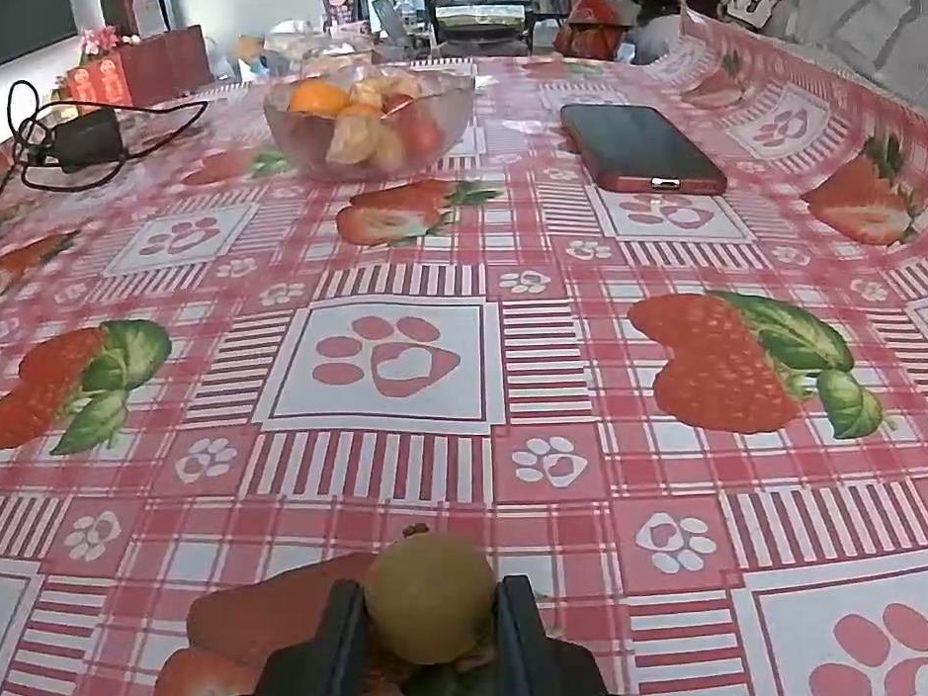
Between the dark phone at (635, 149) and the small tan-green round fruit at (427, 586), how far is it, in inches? 12 in.
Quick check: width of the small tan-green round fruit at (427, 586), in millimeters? 24 mm.
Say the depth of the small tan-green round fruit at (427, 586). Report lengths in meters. 0.11 m.
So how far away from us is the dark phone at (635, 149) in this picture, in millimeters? 319 mm.
